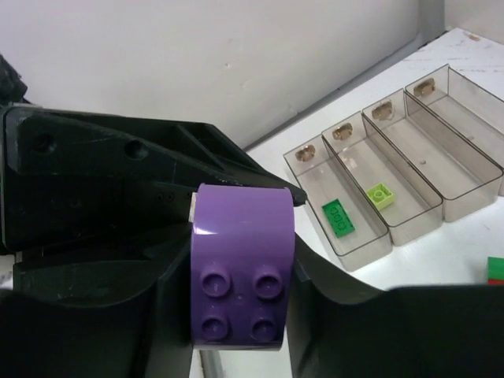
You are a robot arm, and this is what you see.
In the wrist camera image, does the green brick at (340,222) need to be moved right or left to be at the purple round-backed plastic brick at (242,243)?
Left
In comparison to the purple round-backed plastic brick at (242,243), how is the green brick at (340,222) placed relative to the camera: farther or closer?
Farther
